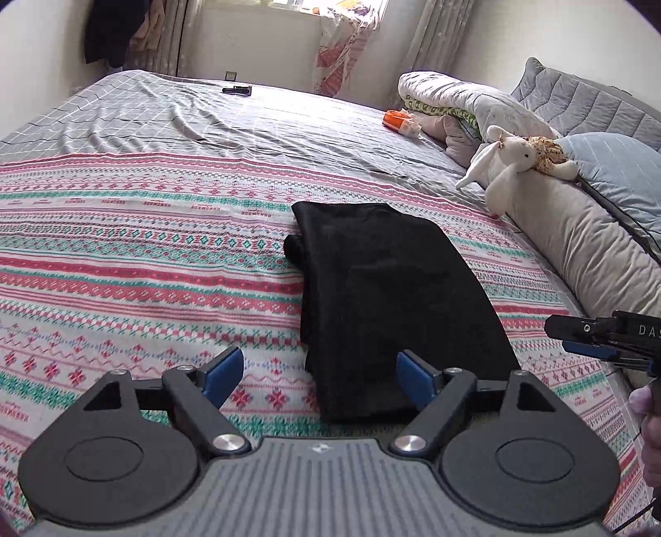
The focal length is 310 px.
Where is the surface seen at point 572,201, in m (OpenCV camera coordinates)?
(0.552, -0.179, 0.495)

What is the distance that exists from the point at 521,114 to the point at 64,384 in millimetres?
1166

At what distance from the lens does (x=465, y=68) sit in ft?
5.408

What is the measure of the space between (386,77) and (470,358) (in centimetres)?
219.6

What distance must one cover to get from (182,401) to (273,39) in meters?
2.323

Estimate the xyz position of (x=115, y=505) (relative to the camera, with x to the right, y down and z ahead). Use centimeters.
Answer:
(-3.6, 3.9, 3.4)

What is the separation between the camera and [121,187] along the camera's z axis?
0.338m

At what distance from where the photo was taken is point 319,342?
231mm

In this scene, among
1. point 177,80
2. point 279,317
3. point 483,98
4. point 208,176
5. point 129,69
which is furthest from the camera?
point 129,69

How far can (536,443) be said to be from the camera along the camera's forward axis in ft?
0.162

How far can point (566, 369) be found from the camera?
31.9 centimetres

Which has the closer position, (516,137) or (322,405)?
(322,405)

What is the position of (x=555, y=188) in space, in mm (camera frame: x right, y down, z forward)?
(539, -217, 536)

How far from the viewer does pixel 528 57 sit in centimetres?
112.1

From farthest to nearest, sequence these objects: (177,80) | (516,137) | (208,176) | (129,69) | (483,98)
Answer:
1. (129,69)
2. (177,80)
3. (483,98)
4. (516,137)
5. (208,176)

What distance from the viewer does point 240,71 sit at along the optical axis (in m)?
1.754

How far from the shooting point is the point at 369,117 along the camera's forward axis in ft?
3.373

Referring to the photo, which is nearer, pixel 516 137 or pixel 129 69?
pixel 516 137

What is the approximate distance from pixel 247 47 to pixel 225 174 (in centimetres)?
194.3

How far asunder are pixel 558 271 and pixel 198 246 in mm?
671

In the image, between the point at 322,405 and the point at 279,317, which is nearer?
the point at 322,405

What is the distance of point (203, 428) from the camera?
62 mm

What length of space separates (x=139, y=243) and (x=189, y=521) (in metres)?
0.303
